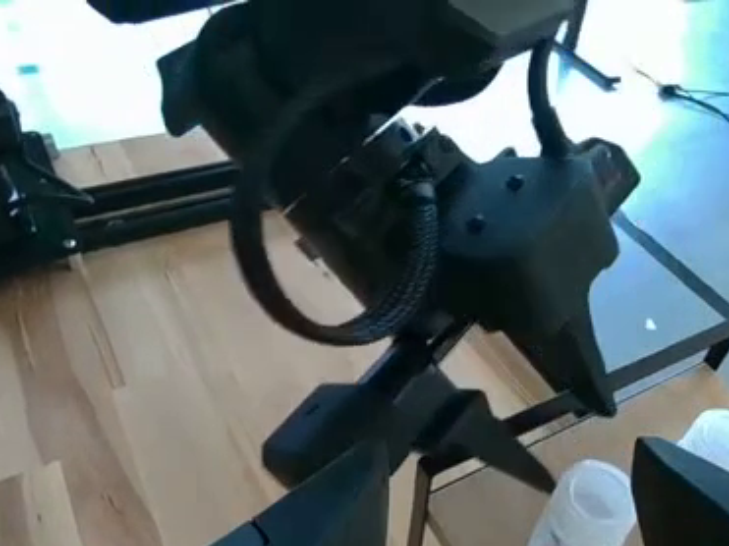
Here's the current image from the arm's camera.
Q1. Could you estimate how far the white cap at x=590, y=503 is from the fingertips of the gripper?
[A] 1.0 in [B] 3.2 in [C] 1.8 in [D] 5.7 in
A1. [D]

